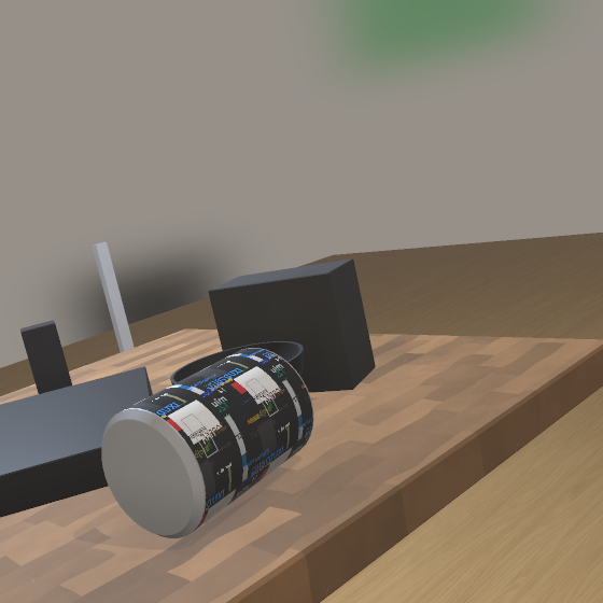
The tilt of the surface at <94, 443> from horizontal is 1°.
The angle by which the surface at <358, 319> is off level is 90°.
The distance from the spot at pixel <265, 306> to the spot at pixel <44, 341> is 9 inches.
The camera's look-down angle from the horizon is 10°.
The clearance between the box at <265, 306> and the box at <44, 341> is 7 inches.
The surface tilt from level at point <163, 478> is 90°.
